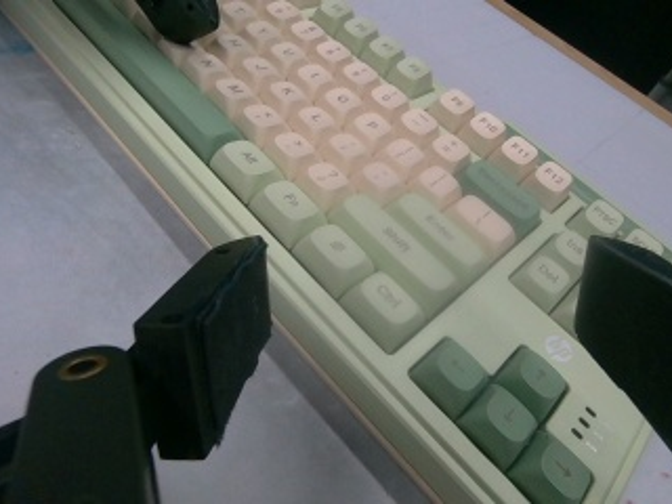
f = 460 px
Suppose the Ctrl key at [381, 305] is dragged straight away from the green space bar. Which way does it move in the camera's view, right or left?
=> right
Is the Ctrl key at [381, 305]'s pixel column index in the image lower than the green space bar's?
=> no
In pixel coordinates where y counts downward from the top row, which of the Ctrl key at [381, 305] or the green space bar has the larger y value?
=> the Ctrl key
